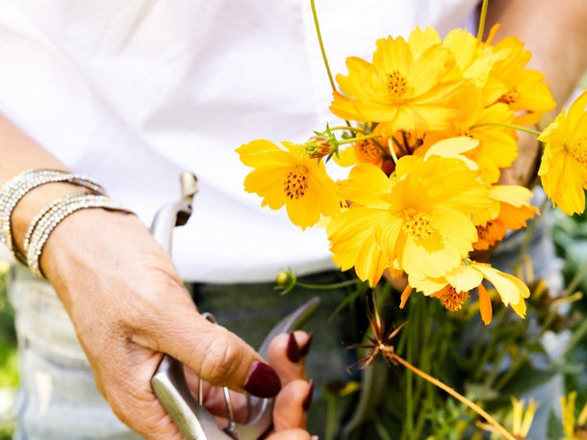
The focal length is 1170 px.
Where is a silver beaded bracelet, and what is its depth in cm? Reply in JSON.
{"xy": [55, 220], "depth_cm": 62.6}
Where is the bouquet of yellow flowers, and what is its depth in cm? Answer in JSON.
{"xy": [437, 164], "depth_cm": 48.0}
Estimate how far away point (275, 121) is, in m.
0.72
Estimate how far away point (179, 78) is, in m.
0.69
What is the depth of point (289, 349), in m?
0.63
